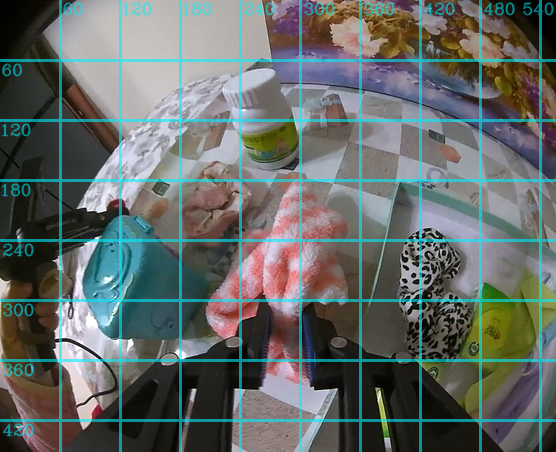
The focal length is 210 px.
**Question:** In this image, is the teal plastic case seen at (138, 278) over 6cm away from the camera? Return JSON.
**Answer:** {"answer": true}

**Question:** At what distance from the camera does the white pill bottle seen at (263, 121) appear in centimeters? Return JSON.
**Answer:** {"answer_cm": 17}

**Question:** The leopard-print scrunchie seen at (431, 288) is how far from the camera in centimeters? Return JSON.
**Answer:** {"answer_cm": 11}

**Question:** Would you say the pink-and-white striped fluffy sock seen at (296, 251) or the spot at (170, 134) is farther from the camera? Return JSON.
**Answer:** {"answer": "spot at (170, 134)"}

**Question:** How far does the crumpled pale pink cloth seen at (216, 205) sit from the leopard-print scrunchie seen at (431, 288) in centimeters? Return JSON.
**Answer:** {"answer_cm": 19}

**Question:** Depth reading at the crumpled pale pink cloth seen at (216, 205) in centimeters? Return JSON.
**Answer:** {"answer_cm": 20}

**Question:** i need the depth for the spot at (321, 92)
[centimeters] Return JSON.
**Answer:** {"answer_cm": 28}

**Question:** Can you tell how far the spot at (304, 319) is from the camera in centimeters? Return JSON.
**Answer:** {"answer_cm": 9}

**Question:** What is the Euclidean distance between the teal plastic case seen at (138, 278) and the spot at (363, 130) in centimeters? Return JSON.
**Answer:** {"answer_cm": 27}

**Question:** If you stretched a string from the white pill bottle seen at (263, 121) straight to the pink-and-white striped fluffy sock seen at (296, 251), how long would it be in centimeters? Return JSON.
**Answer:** {"answer_cm": 13}

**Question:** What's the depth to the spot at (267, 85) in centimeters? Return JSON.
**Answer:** {"answer_cm": 14}

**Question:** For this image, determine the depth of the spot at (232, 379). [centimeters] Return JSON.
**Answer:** {"answer_cm": 6}

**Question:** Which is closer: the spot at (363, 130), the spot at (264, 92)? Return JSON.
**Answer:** {"answer": "spot at (264, 92)"}

